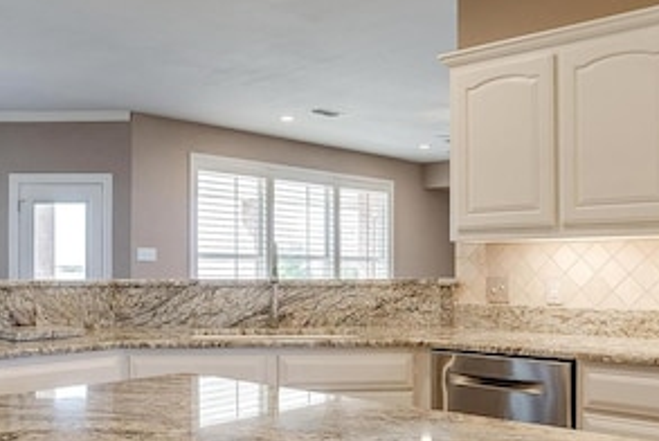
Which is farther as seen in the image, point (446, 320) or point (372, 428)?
point (446, 320)

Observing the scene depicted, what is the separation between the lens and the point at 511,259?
11.2ft

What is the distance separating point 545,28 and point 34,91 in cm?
442

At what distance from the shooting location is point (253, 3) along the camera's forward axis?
13.3 feet

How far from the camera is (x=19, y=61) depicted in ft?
16.9

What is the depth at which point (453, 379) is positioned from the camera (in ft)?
9.42

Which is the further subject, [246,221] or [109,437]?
[246,221]

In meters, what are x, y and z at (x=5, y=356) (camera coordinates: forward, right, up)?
(2.65, -1.22, -0.52)

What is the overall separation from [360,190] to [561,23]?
6.01m

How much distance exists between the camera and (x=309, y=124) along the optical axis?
7345 mm

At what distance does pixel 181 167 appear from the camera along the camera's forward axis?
7039 millimetres

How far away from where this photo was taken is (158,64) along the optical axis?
5188mm

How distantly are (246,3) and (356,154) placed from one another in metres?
5.01

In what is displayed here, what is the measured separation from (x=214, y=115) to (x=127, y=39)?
226cm

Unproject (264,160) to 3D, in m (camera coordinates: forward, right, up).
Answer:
(7.84, -0.71, 0.63)

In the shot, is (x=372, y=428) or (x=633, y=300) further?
(x=633, y=300)

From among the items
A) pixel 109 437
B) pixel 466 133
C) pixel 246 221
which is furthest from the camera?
pixel 246 221

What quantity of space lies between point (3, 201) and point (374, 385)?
501cm

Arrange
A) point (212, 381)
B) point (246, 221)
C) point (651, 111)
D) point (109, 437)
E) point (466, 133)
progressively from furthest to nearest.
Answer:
point (246, 221)
point (466, 133)
point (651, 111)
point (212, 381)
point (109, 437)

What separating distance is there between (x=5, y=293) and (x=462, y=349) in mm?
2137

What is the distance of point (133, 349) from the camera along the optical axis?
3.05 metres

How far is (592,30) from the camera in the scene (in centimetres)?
288

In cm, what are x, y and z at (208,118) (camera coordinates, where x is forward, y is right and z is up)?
(700, -118, 98)
